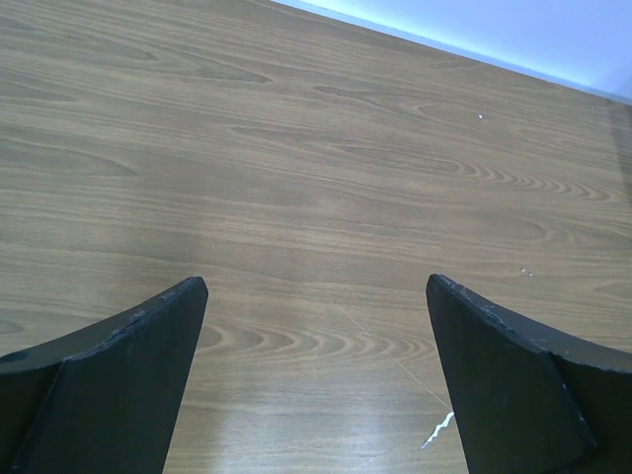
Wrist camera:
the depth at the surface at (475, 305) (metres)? It's roughly 0.109 metres from the lens.
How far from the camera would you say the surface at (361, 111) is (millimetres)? The depth is 462 millimetres.
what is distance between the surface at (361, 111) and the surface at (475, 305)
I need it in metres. About 0.394 metres.
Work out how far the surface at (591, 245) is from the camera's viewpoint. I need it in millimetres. About 491 millimetres.
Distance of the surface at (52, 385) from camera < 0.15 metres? Yep.
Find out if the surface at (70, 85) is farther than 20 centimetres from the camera Yep.
